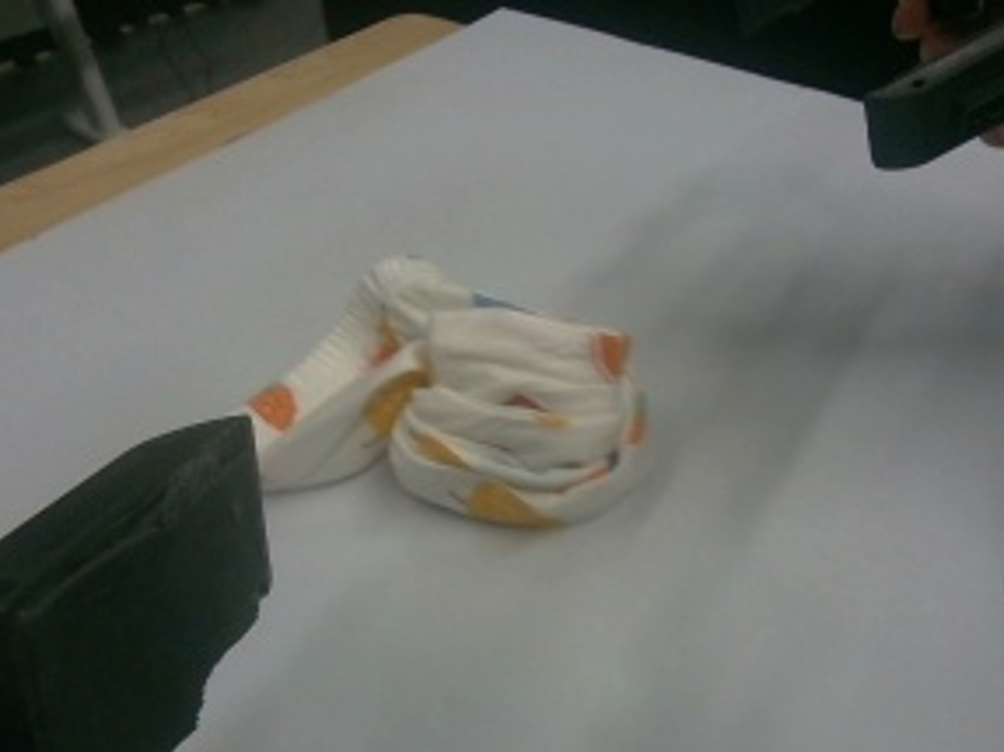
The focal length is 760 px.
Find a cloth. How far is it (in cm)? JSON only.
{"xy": [449, 379], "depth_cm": 24.5}
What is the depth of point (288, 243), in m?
0.374
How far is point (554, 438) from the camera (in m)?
0.242
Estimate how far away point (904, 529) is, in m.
0.269
